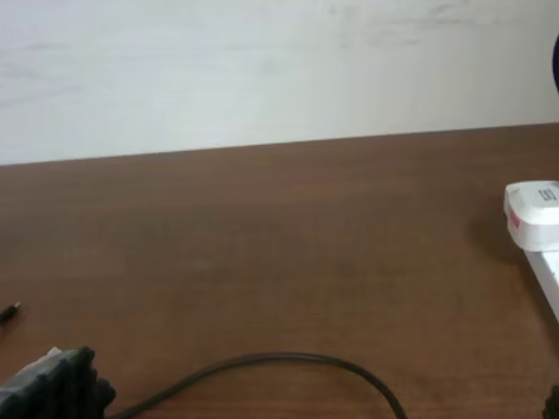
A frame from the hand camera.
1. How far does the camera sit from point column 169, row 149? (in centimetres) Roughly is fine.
66 cm
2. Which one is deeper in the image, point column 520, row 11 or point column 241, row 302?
point column 520, row 11
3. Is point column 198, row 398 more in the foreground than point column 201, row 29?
yes
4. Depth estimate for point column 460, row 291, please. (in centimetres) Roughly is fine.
35 cm
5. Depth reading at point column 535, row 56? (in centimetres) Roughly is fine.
54 cm
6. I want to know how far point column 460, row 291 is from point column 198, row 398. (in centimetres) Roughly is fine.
19 cm
